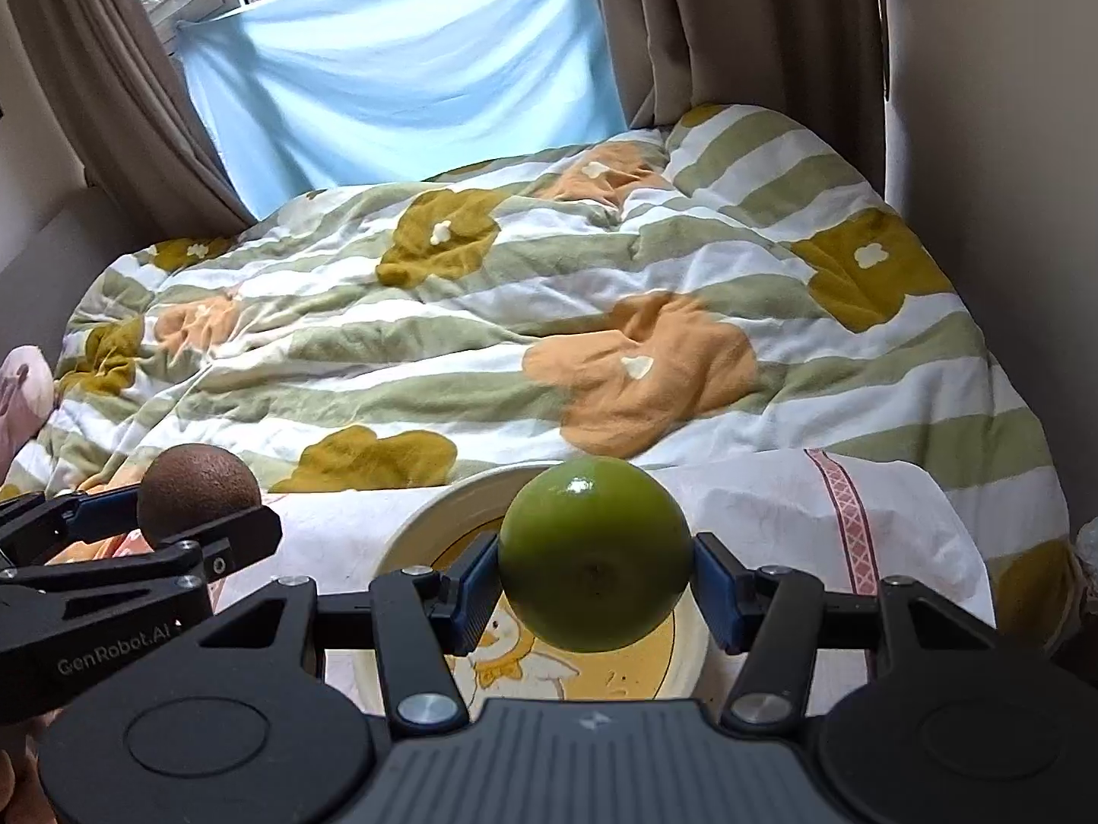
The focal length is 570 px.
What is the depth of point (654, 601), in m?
0.12
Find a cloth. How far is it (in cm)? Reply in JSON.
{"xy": [429, 60], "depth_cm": 119.7}
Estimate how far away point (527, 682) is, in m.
0.29
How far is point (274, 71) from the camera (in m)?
1.16
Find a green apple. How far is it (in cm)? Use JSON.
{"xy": [594, 541], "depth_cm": 11.9}
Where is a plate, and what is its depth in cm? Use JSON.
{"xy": [509, 665], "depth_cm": 29.4}
